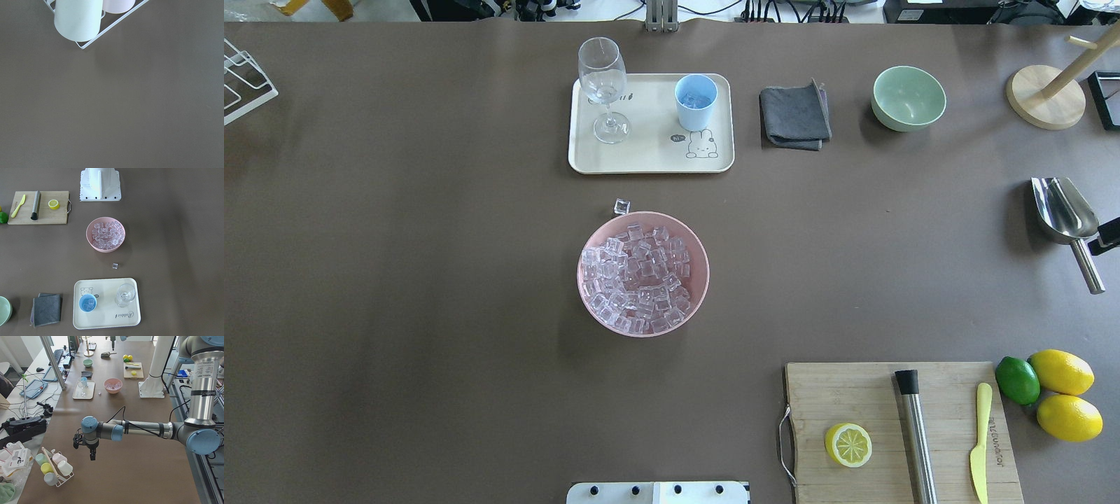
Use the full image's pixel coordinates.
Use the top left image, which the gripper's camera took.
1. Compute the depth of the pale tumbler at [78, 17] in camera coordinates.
In camera coordinates, the pale tumbler at [78, 17] has a depth of 0.209 m.
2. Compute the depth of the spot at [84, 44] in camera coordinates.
In camera coordinates, the spot at [84, 44] has a depth of 0.309 m.
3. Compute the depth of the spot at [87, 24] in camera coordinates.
In camera coordinates, the spot at [87, 24] has a depth of 0.218 m.
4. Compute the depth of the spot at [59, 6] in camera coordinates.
In camera coordinates, the spot at [59, 6] has a depth of 0.205 m.
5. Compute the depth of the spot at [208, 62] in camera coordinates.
In camera coordinates, the spot at [208, 62] has a depth of 0.314 m.
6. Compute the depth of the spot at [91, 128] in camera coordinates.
In camera coordinates, the spot at [91, 128] has a depth of 0.304 m.
